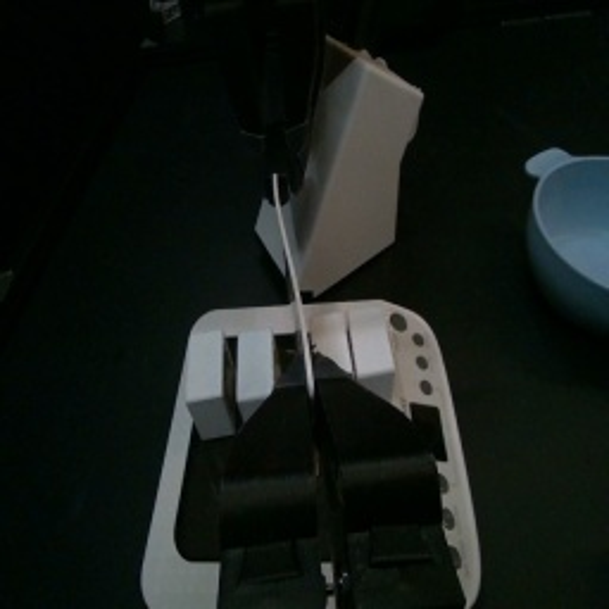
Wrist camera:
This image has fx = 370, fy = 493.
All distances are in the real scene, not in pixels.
How far off is the point at (576, 529) from the point at (148, 27)?
Answer: 70.3 centimetres
How far is the point at (496, 122) from me, looking through this camera?
Answer: 41.8 centimetres
How far off is the point at (543, 391) from whoever took this picture?
Answer: 24.9 centimetres
How far away does the point at (86, 412) sit from the point where this was shot?
Answer: 26.3 centimetres
Using depth, how far is the point at (543, 391) from the point at (86, 412)?
Answer: 31.6 centimetres
Does the point at (148, 27) or the point at (248, 174) sit farther from the camera?
Answer: The point at (148, 27)
So how far away from us is the point at (89, 208) in this picture?
Answer: 39.1 centimetres
How far away from the viewer does the point at (576, 529) sit?
Answer: 20.5 centimetres
